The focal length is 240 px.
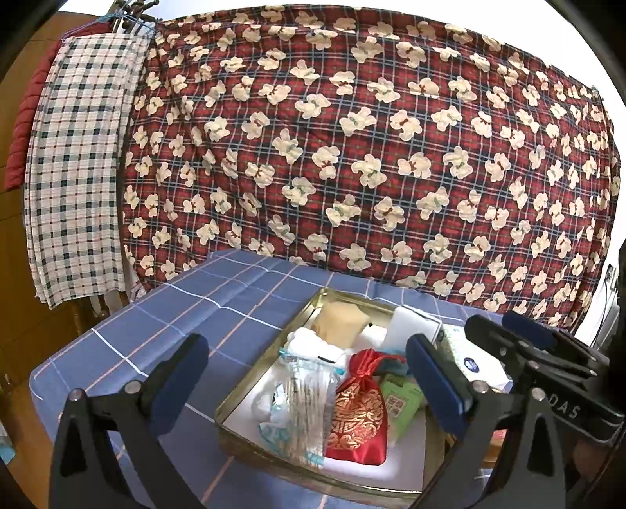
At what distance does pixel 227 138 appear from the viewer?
508 millimetres

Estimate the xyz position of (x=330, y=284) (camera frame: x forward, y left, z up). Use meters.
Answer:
(0.528, -0.054, -0.037)

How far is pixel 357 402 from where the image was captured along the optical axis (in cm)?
18.1

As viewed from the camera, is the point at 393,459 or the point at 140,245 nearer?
the point at 393,459

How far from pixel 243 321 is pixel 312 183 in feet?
1.088

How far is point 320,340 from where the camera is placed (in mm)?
265

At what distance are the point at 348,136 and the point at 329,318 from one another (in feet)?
1.262

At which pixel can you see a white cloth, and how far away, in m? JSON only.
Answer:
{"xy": [313, 347], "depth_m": 0.253}

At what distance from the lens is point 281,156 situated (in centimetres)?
50.3

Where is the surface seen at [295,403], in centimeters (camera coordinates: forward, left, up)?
(17.9, 0.9, -11.4)

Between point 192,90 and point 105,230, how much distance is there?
1.771 feet

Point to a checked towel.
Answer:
(78, 165)

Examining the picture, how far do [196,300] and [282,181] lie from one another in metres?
0.323

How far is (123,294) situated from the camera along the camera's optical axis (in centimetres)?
78.4

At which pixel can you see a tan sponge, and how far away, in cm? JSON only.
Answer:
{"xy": [342, 323], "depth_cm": 27.7}

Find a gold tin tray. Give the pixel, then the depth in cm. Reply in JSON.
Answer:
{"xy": [270, 360], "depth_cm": 25.3}

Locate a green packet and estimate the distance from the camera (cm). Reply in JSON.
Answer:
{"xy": [401, 403], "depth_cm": 19.4}

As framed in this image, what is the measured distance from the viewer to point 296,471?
0.442 ft

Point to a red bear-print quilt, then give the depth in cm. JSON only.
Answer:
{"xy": [352, 157], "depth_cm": 46.9}

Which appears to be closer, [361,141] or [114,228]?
[361,141]

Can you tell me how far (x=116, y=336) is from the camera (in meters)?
0.248

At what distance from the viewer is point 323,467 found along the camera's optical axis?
0.159 meters

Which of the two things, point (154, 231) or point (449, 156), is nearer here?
point (449, 156)
